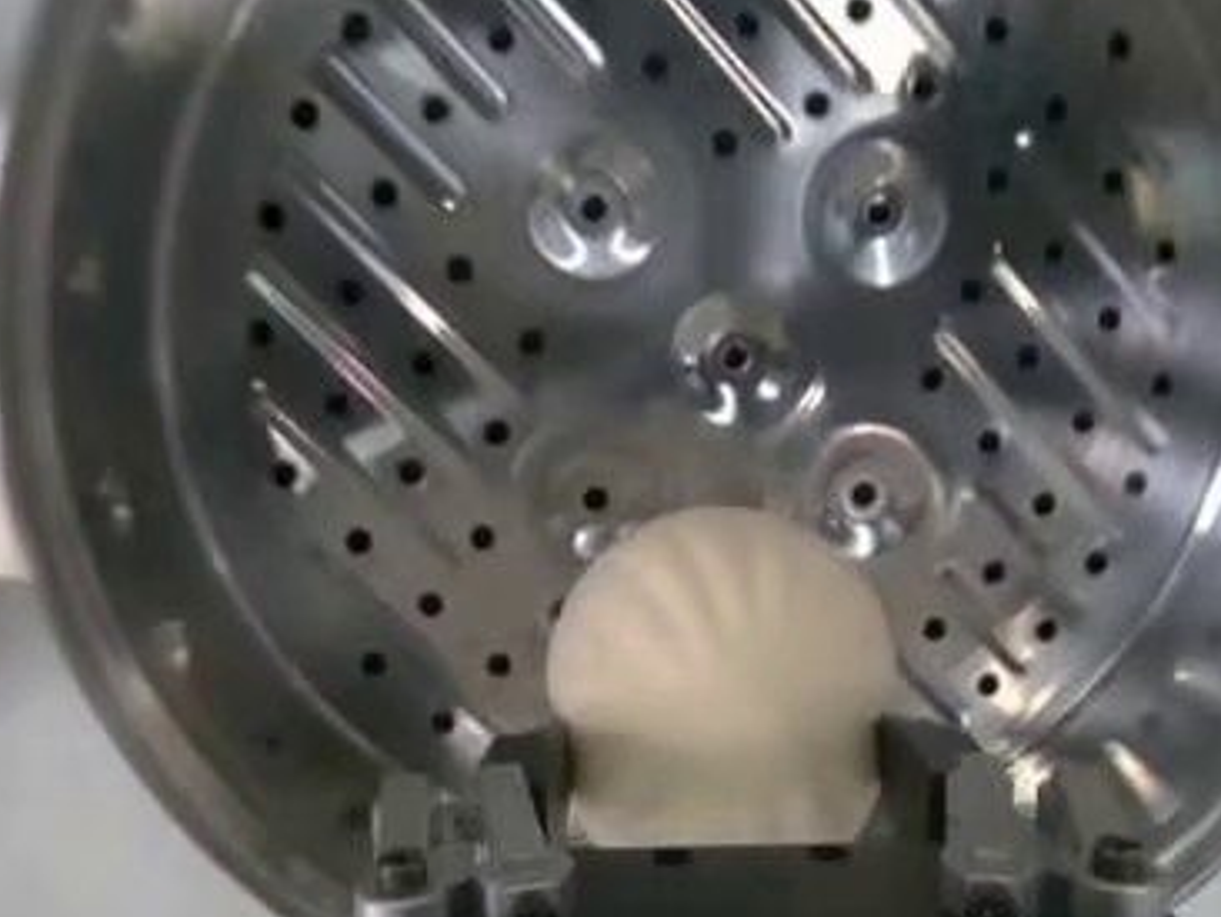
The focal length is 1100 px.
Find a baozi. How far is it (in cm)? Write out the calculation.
Position in the image: (725, 665)
Edges: (548, 676), (899, 676)
Apparent size = 899 - 548 = 351 px
True size: about 7.6 cm
Distance from the camera = focal length * true size / apparent size = 1100 * 7.6 / 351 = 23.8 cm
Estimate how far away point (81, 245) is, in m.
0.212
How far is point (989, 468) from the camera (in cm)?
29.6
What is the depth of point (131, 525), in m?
0.238
